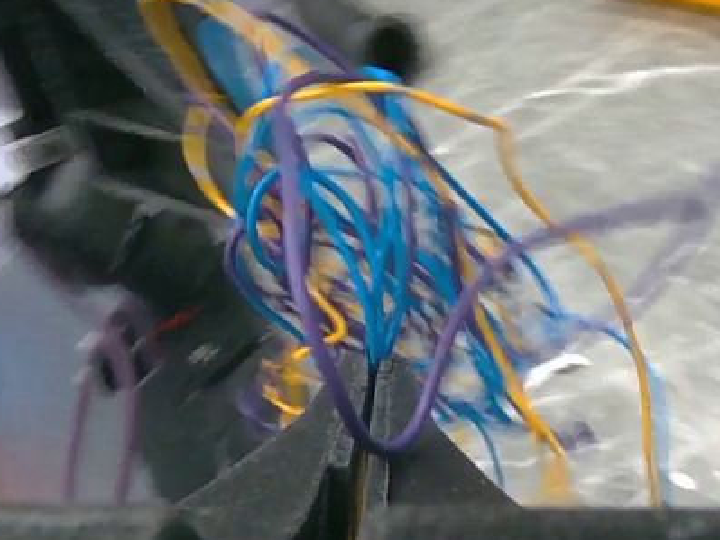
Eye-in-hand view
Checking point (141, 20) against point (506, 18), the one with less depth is point (141, 20).
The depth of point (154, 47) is 200 mm.
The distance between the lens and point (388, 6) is 638 mm.
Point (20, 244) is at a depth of 493 mm.
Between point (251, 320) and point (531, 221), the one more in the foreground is point (531, 221).
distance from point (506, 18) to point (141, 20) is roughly 392 mm
